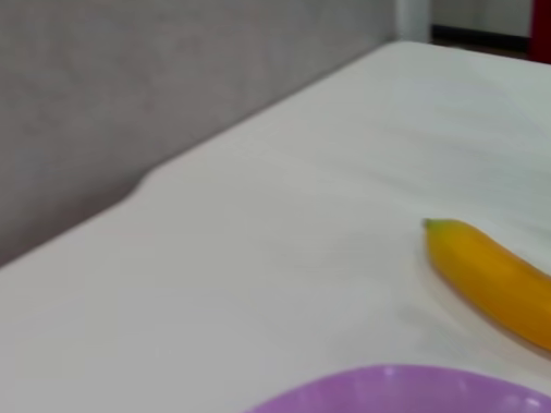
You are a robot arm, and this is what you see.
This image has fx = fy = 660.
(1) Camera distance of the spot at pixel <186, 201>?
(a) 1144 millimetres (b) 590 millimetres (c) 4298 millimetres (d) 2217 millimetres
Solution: (b) 590 millimetres
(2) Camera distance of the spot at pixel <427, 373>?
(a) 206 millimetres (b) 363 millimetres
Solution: (b) 363 millimetres
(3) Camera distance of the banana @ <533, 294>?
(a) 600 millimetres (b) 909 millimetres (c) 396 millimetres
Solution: (c) 396 millimetres
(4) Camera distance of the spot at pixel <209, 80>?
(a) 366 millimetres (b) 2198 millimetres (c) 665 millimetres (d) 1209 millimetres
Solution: (c) 665 millimetres
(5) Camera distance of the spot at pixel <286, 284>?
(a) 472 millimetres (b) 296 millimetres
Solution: (a) 472 millimetres
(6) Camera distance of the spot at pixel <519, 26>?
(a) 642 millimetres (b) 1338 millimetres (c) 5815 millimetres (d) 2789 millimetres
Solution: (d) 2789 millimetres
